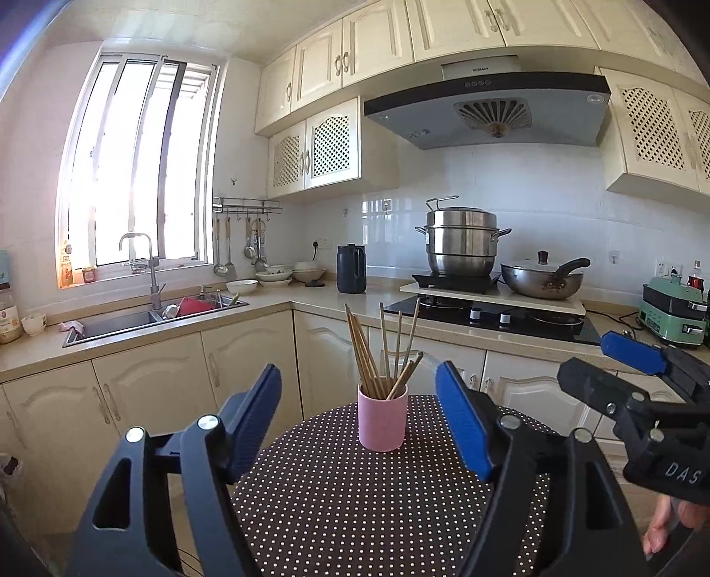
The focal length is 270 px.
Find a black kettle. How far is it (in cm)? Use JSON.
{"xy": [351, 255], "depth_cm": 127.5}
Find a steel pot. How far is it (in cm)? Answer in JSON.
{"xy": [541, 279], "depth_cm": 68.8}
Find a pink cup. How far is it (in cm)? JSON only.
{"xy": [380, 419], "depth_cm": 39.2}
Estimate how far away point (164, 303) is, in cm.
109.2
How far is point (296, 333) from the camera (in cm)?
120.5
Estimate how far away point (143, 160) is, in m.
1.023
